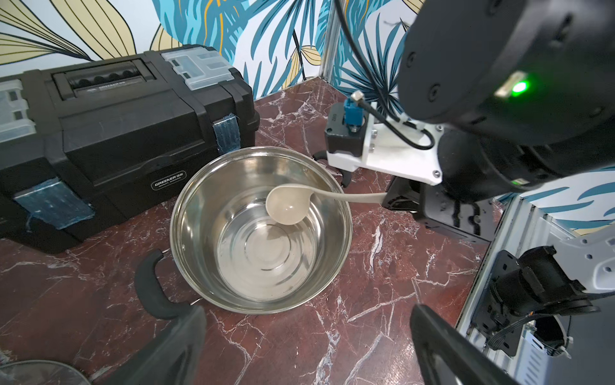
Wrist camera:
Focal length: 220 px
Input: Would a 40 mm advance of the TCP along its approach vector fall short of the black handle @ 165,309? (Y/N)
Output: Y
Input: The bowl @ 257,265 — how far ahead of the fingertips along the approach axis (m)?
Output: 0.231 m
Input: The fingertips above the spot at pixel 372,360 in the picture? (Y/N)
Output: Y
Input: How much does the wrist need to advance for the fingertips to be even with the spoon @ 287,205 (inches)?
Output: 11.7 in
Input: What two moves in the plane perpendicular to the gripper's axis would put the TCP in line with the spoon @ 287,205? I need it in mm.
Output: left 38 mm, down 121 mm
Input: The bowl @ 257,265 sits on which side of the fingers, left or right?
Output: left
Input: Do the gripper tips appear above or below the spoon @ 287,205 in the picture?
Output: below
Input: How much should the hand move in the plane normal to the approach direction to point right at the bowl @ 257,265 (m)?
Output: left 0.090 m, down 0.202 m
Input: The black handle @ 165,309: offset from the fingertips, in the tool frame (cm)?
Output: left 15.2 cm, down 12.1 cm, forward 9.0 cm
